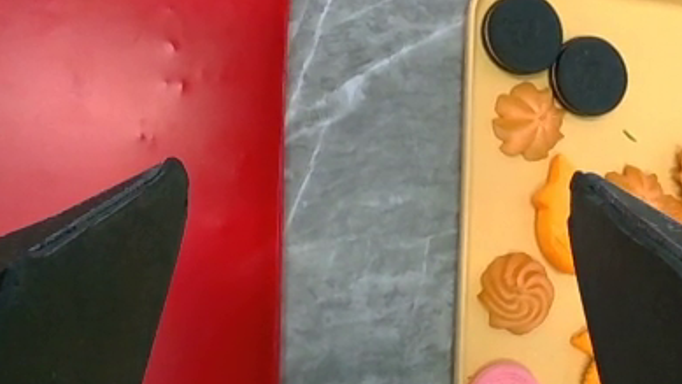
State whether the orange-brown cookie at column 516, row 295 lies to the right or left of the red tray at column 41, row 49 as seen in the image.
Right.
Which side of the image would the red tray at column 41, row 49 move toward on its way to the orange flower cookie at column 528, row 125, the left or the right?
Right.
On the screen, to get to the red tray at column 41, row 49, which vertical direction does the orange-brown cookie at column 516, row 295 need to take?
Up.
